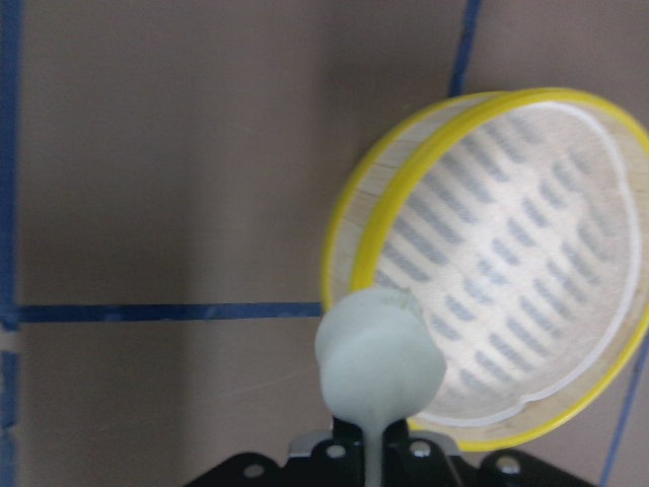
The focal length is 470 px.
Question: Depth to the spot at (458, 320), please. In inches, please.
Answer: About 11.9 in

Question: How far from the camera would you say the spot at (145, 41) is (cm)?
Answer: About 24.1 cm

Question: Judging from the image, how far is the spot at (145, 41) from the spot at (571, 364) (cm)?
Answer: About 33.2 cm

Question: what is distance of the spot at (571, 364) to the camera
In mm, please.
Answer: About 324 mm

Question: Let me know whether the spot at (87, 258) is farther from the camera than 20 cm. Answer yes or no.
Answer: Yes

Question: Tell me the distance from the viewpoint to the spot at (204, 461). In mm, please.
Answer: About 309 mm

